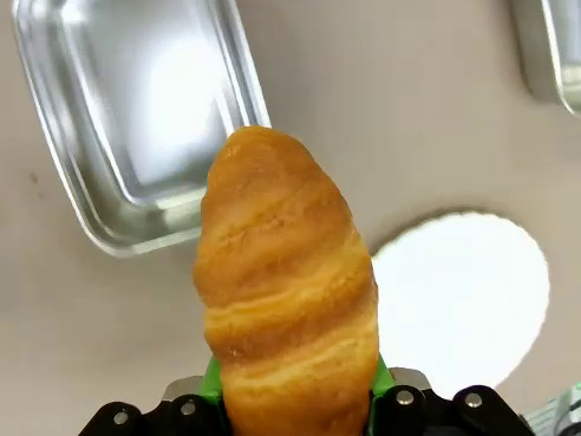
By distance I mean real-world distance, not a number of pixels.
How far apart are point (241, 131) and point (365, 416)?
87 millimetres

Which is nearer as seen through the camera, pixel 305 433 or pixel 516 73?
pixel 305 433

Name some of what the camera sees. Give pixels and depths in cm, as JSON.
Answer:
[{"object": "plate", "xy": [465, 300], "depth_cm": 36.2}, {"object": "container", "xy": [148, 86], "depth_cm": 27.1}]

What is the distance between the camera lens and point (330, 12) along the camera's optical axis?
0.273 meters

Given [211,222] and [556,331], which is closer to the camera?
[211,222]

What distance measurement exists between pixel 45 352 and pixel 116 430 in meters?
0.307

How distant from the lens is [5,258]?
0.973 ft

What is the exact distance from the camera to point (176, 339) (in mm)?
343

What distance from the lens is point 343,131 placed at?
30.3 centimetres

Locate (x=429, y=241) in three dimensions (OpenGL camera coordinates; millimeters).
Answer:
(111, -18, -329)

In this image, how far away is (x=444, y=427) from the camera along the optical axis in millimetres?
95

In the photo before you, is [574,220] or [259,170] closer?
[259,170]

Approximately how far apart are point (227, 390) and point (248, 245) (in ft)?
0.131

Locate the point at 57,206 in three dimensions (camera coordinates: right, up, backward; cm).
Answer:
(-17.5, 1.0, -29.0)

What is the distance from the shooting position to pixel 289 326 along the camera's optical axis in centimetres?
10.4

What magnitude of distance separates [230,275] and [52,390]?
14.10 inches

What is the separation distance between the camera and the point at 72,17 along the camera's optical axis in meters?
0.244

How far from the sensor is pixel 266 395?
102 mm
